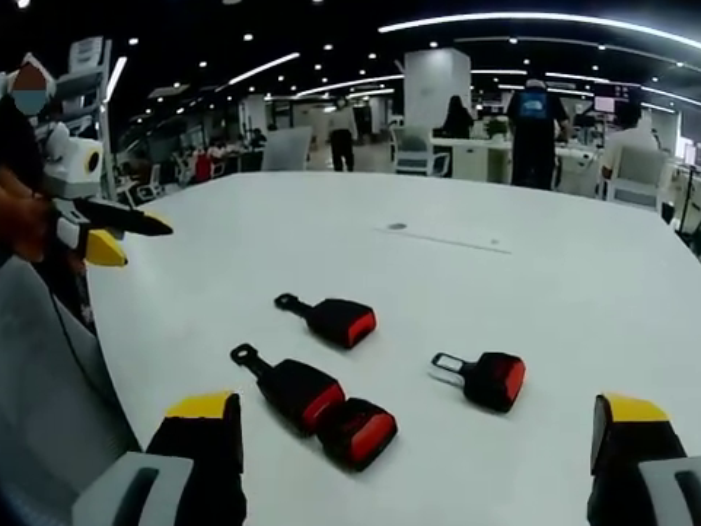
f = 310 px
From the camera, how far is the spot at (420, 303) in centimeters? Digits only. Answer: 40
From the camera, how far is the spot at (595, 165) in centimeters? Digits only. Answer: 208
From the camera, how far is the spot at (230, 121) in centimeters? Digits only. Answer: 616
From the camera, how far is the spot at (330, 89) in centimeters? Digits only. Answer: 612
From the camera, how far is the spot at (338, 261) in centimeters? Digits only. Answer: 55
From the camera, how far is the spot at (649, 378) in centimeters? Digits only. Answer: 19
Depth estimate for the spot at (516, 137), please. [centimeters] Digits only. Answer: 220
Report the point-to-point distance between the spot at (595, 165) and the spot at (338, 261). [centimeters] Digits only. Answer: 285
